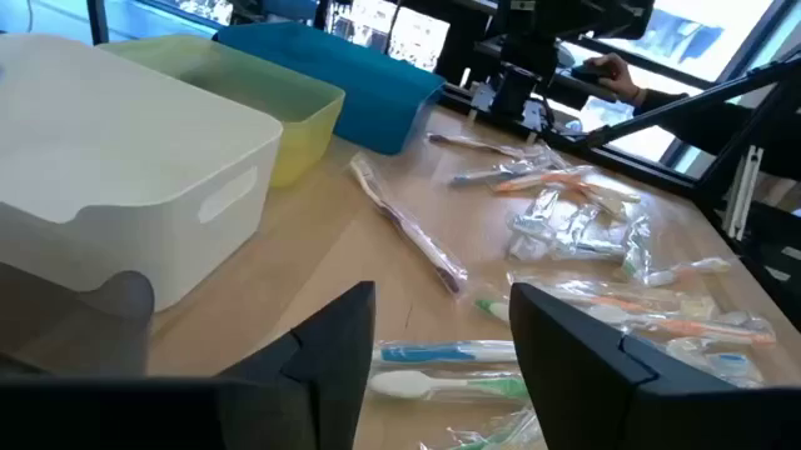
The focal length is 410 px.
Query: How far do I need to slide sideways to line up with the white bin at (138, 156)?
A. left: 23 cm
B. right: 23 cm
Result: A. left: 23 cm
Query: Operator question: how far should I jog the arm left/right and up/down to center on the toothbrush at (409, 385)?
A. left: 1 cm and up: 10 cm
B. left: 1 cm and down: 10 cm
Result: B. left: 1 cm and down: 10 cm
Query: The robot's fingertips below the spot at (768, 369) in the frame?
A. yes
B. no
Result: B. no
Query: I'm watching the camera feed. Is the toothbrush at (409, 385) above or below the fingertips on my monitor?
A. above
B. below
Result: B. below
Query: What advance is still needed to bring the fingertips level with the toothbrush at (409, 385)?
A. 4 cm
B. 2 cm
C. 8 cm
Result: C. 8 cm
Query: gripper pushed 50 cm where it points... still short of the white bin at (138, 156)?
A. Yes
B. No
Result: B. No
